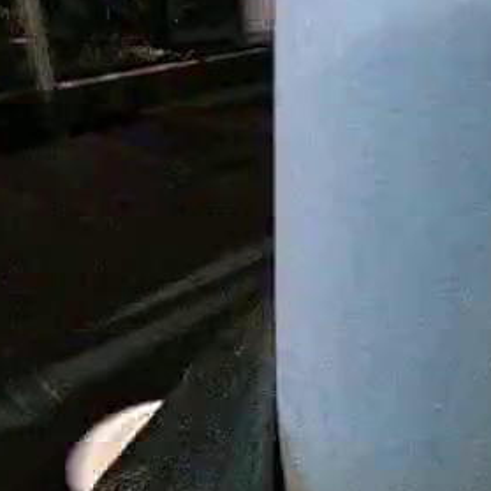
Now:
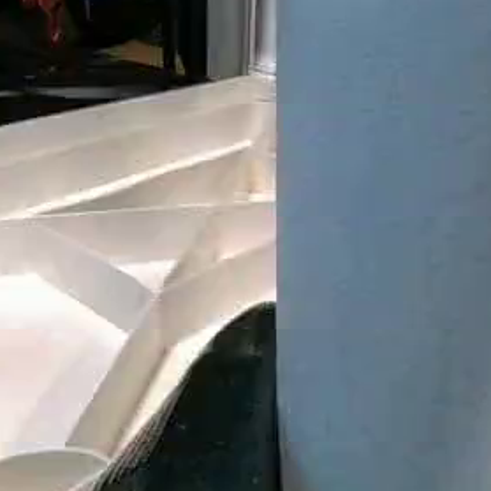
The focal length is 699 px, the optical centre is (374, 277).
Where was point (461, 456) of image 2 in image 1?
moved
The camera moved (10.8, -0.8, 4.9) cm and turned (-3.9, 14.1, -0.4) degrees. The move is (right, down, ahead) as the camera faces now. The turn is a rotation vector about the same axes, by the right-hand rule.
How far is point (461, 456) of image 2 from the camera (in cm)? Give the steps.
In image 1: it moved, so can't triangulate
Depth ≈ 6.0 cm
